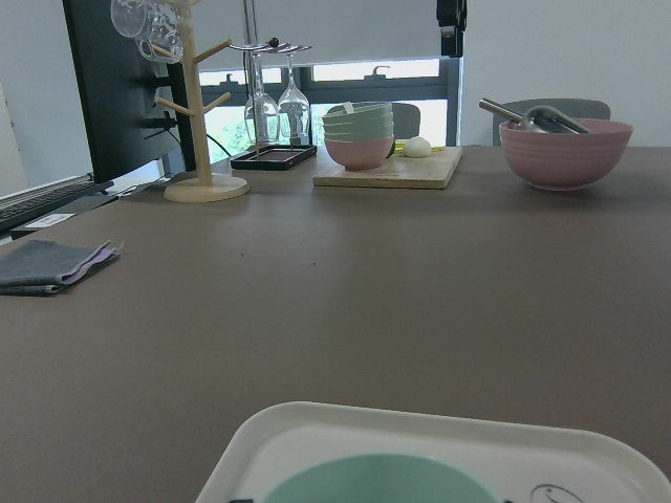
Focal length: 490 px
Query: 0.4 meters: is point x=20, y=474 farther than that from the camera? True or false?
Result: False.
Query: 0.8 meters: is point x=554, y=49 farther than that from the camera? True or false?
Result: True.
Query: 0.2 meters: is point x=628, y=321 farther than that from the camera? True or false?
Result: True.
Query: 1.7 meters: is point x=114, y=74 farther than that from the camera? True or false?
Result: False.
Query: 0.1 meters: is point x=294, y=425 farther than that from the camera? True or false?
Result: True.
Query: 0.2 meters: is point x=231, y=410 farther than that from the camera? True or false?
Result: True.
